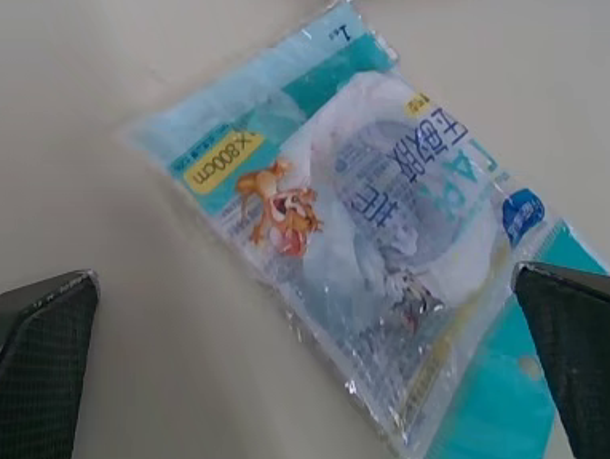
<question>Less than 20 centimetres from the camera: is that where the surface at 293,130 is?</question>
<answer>yes</answer>
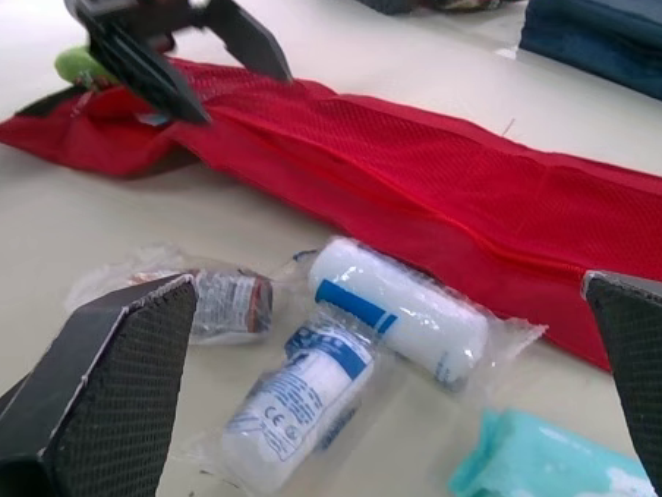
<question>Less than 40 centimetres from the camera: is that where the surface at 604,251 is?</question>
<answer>yes</answer>
